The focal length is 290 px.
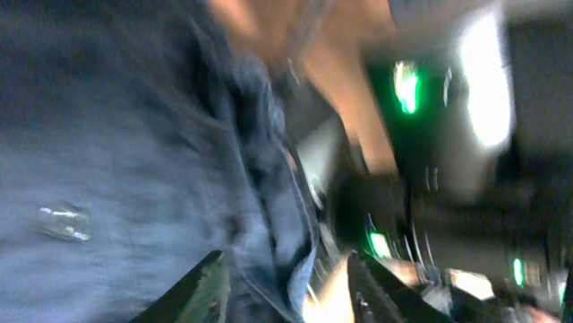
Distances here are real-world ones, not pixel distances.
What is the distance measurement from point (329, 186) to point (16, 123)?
18.6cm

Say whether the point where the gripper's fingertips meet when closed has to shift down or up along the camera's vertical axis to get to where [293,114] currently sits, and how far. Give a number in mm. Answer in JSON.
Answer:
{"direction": "up", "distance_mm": 62}

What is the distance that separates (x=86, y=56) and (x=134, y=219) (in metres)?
0.113

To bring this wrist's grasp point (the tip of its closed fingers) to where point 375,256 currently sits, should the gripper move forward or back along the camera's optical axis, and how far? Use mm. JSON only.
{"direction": "forward", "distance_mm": 67}

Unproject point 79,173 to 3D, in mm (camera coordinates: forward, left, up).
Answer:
(187, 136, -7)

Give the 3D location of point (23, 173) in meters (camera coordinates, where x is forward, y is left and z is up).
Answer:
(0.170, 0.157, -0.007)

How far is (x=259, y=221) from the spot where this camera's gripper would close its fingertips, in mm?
182

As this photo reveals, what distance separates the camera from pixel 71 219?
187 millimetres

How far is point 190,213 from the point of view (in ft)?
0.774

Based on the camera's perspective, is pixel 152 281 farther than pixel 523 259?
Yes

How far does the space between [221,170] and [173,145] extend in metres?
0.045

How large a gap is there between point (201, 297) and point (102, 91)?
0.576 feet

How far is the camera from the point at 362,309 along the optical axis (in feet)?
0.274

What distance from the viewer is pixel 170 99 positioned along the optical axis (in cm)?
21.6

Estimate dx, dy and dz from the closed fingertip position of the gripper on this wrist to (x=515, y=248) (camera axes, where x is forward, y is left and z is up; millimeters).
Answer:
(17, -89, 0)

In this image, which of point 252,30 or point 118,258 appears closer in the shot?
point 118,258

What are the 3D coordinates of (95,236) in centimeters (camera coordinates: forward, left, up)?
(19.6, 13.2, -5.0)

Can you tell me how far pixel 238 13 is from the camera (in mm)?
241

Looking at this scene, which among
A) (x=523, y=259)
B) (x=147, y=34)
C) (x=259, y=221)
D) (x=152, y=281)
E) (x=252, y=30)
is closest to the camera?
(x=523, y=259)

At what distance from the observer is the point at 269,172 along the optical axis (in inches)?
10.54

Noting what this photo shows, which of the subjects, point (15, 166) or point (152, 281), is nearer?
point (15, 166)

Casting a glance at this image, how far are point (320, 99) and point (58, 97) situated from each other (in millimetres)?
162

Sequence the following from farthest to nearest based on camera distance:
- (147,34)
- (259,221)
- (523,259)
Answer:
(259,221) > (147,34) > (523,259)

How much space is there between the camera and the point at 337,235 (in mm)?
181

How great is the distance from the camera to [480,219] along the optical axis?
0.120 metres

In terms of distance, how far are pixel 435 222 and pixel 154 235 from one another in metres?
0.193

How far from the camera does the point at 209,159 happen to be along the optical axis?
0.240m
